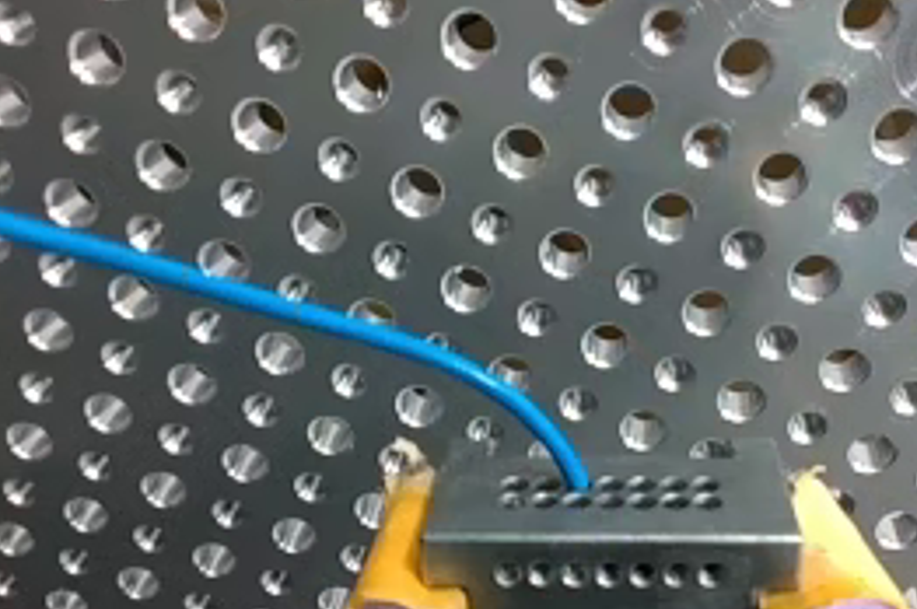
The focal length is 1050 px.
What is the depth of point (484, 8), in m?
0.168
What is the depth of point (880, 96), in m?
0.171
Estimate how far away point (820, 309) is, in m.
0.191
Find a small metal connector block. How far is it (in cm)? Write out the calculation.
Position in the image: (652, 547)
Edges: (423, 548), (797, 530)
Span in pixels = √((797 − 423)² + (548 − 530)²) = 374 px
Real span ≈ 4.0 cm
Distance = focal length × real span / span in pixels = 1050 × 4.0 / 374 = 11.2 cm
